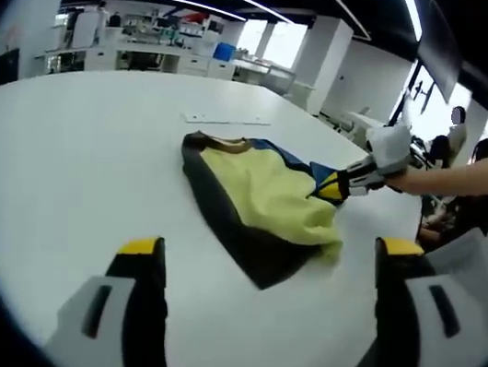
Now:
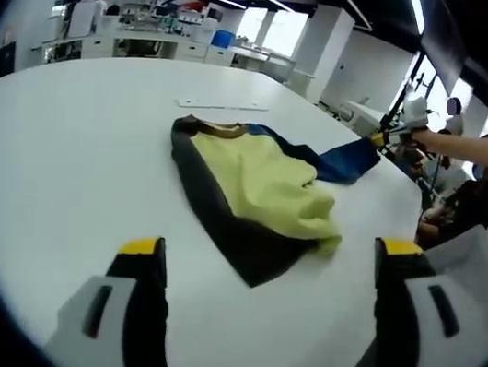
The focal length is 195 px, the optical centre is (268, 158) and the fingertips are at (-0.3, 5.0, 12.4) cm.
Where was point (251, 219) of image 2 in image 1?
[260, 227]
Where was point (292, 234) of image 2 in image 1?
[297, 241]
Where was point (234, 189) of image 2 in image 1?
[243, 201]
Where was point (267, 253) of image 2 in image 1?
[275, 258]
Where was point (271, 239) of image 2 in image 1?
[278, 245]
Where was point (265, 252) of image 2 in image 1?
[273, 258]
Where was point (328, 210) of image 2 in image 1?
[330, 218]
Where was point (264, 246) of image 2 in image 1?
[272, 252]
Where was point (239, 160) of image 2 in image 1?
[247, 174]
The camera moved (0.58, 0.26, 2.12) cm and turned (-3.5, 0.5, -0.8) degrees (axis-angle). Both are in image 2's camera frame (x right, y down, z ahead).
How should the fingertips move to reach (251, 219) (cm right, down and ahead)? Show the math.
In image 1: (260, 227)
Lens distortion: small
Corrected for the turn = (260, 227) rotated by (3.5, -0.5, 0.8) degrees = (258, 214)
Parallax in x = 258 - 251 = 7 px, too small to triangulate
Depth by eye ≈ 21.7 cm
Right of the camera ≈ -1.9 cm
Down from the camera ≈ 7.0 cm
From the fingertips = (right, down, depth) - fingertips = (-1.9, 7.0, 21.7) - (-0.3, 5.0, 12.4) = (-1.6, 2.0, 9.3) cm
Between the fingers? no
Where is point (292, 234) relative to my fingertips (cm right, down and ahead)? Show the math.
In image 1: (297, 241)
Lens distortion: small
Corrected for the turn = (297, 241) rotated by (3.5, -0.5, 0.8) degrees = (294, 228)
Parallax in y = 228 - 234 = -6 px, too small to triangulate
Depth by eye ≈ 19.9 cm
Right of the camera ≈ 2.6 cm
Down from the camera ≈ 8.2 cm
From the fingertips = (right, down, depth) - fingertips = (2.6, 8.2, 19.9) - (-0.3, 5.0, 12.4) = (2.9, 3.2, 7.5) cm
Between the fingers? no
